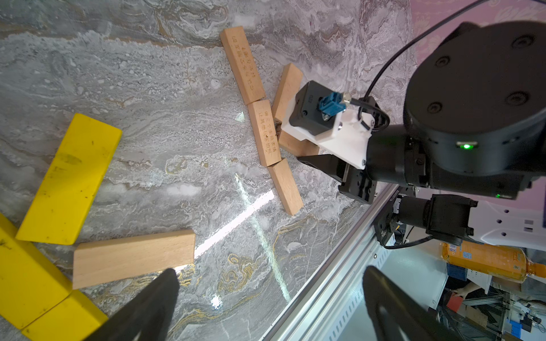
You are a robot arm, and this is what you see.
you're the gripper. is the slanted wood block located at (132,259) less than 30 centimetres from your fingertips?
Yep.

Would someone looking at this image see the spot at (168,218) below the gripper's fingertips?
Nope.

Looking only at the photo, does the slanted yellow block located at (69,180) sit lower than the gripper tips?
Nope.

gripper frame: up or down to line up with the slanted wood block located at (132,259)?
down

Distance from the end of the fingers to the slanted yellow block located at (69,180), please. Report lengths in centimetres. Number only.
16.2

